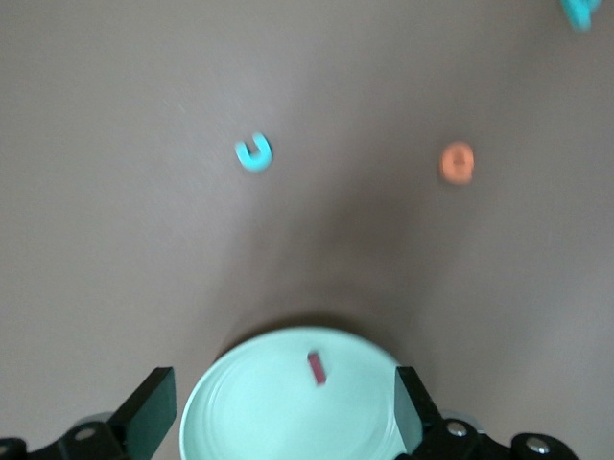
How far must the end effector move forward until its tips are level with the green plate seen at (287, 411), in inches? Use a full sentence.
Along where the gripper points, the separation between its tips and the green plate seen at (287, 411) is 5.6in.

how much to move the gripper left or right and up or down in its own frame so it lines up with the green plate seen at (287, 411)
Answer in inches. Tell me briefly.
You'd move 0.4in left and 4.0in down.

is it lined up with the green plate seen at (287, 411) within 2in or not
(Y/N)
N.

